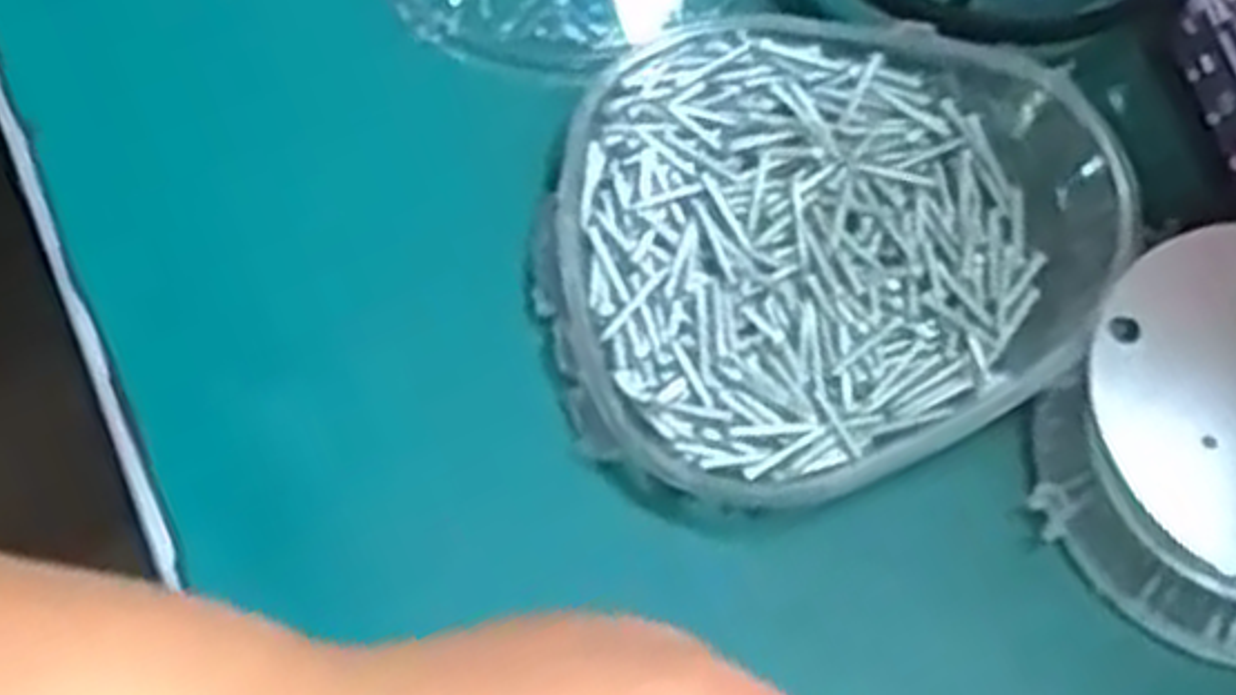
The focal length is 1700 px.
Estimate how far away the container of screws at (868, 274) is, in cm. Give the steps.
Endpoints: (529, 247), (1136, 247)
Actual span ≈ 16.4 cm
Span in pixels = 1136 - 529 = 607 px
Depth = focal length × actual span / span in pixels = 1700 × 16.4 / 607 = 45.9 cm
